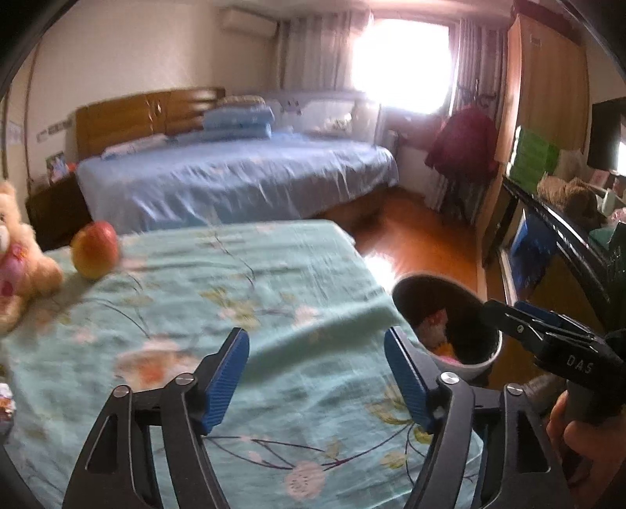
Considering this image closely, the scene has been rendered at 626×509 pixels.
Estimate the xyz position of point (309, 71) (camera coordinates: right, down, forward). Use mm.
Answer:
(-94, -2338, 2165)

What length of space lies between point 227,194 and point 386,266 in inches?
36.30

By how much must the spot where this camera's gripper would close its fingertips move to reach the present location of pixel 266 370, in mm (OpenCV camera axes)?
(-46, 58, 74)

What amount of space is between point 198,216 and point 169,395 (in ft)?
1.697

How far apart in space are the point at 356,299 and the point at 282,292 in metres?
0.091

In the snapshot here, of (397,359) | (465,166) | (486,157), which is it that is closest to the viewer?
(397,359)

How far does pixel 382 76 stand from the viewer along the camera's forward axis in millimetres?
1937

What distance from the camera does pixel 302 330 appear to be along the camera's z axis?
0.783 ft

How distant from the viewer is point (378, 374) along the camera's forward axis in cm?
21.1

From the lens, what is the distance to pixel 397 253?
4.468 ft

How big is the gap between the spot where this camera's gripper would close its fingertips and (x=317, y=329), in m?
0.113

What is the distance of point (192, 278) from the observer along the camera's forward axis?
0.964 feet

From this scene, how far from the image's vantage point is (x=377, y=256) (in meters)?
1.309

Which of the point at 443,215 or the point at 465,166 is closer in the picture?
the point at 465,166

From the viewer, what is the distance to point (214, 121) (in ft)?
4.466

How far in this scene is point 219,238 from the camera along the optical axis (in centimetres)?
38.0

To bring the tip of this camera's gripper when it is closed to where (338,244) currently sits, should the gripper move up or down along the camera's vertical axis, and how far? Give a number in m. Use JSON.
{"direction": "up", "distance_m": 0.075}

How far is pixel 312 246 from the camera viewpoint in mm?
386

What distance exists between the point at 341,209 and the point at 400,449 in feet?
3.688

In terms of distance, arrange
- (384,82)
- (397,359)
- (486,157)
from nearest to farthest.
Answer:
(397,359) < (486,157) < (384,82)

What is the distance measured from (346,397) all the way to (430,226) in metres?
1.900

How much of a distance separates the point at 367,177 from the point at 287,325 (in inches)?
47.41

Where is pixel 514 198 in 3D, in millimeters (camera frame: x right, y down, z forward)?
(949, -338, 835)

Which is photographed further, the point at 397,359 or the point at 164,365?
the point at 164,365

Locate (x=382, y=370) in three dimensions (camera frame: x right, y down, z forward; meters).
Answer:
(0.063, 0.099, 0.215)

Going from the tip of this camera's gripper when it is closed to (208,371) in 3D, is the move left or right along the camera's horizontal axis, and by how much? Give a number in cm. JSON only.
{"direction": "left", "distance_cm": 4.1}

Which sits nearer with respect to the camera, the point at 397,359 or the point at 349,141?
the point at 397,359
